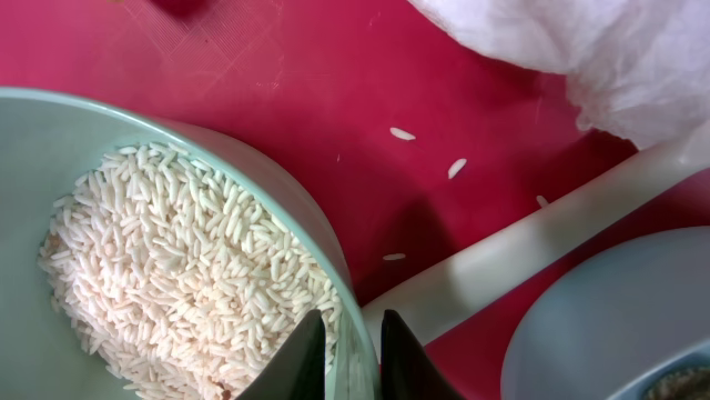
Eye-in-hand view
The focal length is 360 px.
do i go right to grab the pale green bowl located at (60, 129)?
no
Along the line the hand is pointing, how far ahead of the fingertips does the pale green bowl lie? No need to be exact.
1 cm
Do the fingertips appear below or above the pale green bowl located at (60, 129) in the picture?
below
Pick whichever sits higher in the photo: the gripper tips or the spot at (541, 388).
the gripper tips
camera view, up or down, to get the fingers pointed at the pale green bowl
up
